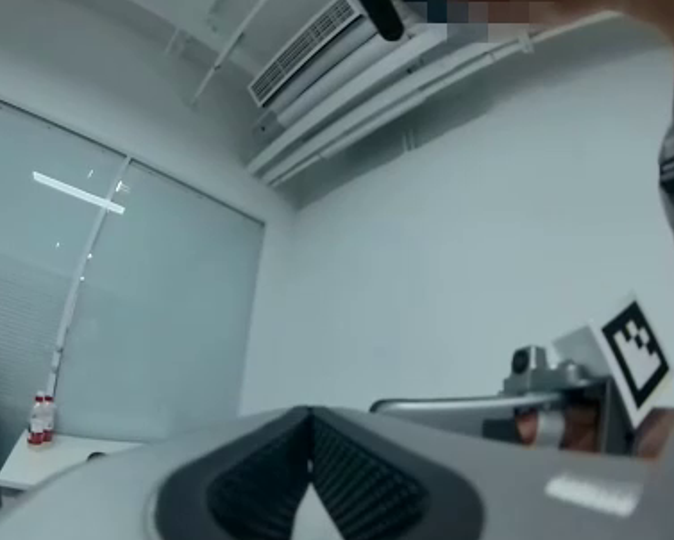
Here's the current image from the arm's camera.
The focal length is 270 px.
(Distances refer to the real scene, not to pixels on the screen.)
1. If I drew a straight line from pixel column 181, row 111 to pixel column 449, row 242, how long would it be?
1.97 metres
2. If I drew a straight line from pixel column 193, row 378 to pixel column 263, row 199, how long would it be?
1.41 metres
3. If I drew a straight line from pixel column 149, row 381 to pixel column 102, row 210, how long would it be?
1.00 metres
